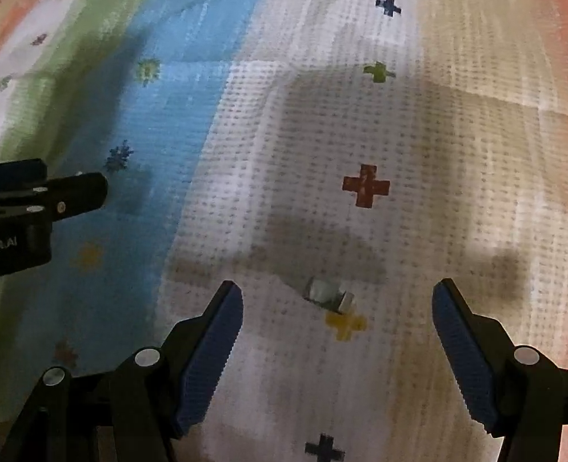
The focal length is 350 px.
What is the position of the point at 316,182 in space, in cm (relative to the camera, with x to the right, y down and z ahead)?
(1.4, -2.1, 15.5)

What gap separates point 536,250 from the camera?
0.128 m

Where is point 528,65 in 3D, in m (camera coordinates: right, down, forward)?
(0.137, -0.094, 0.149)

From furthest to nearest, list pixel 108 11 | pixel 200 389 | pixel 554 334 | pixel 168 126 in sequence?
1. pixel 108 11
2. pixel 168 126
3. pixel 554 334
4. pixel 200 389

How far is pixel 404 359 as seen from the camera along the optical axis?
0.129 metres

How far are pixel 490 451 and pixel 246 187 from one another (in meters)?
0.164

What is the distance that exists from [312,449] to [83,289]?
0.140 m

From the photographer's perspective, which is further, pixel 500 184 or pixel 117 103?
pixel 117 103

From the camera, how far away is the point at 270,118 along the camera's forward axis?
0.169 metres

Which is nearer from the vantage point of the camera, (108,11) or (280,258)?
(280,258)

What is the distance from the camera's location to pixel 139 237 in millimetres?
170

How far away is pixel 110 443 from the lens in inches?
5.65

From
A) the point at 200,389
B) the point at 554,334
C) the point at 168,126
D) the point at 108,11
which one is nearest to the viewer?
the point at 200,389

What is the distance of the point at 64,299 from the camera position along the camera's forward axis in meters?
0.170

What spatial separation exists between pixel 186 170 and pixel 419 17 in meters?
0.159

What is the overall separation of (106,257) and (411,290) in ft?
0.499

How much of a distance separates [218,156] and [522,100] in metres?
0.162

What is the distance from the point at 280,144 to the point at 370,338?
0.315 ft

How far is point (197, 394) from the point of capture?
0.081m

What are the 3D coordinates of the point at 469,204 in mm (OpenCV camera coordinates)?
(81, -11, 139)

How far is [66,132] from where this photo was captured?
203 millimetres

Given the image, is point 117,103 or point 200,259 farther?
point 117,103

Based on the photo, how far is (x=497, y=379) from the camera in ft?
0.212
